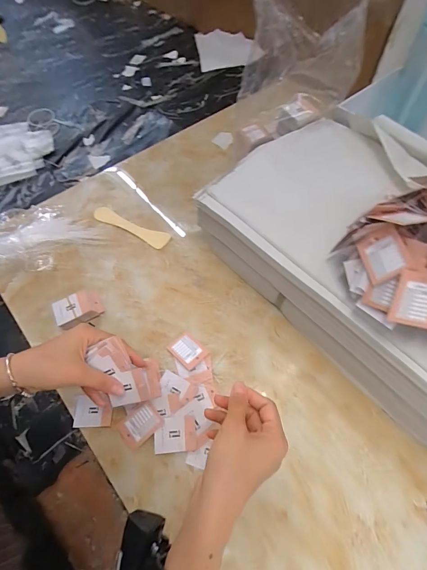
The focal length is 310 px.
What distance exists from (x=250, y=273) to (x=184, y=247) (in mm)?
133

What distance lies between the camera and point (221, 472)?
26.4 centimetres

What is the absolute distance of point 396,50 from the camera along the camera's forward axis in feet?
1.978

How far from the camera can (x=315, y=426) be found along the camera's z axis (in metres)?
0.389

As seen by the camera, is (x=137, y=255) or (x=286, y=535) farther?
(x=137, y=255)

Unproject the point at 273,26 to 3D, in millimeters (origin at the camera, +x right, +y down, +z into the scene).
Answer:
(77, -335, 405)

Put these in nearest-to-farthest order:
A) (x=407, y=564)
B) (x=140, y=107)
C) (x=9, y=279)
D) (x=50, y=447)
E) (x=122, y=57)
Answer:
(x=407, y=564), (x=50, y=447), (x=9, y=279), (x=140, y=107), (x=122, y=57)

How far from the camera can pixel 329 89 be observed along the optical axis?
1.638ft

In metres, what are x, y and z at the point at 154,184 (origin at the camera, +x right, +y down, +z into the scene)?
(-0.117, -0.199, 0.618)

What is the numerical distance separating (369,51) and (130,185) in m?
0.637

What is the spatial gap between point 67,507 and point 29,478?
60 millimetres

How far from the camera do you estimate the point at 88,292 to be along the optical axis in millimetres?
478

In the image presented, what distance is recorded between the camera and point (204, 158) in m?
0.653

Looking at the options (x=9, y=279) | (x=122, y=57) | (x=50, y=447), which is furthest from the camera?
(x=122, y=57)

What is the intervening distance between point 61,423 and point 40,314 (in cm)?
16.6

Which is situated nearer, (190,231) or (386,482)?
(386,482)

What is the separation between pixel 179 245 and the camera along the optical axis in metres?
0.537

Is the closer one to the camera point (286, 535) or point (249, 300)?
point (286, 535)

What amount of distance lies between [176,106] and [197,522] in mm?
834

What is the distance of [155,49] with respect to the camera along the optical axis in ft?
3.369

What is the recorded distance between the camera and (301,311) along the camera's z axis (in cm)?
42.7

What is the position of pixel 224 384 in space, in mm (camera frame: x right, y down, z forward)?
(14, 131, 413)

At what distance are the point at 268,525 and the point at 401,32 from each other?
80.7 cm
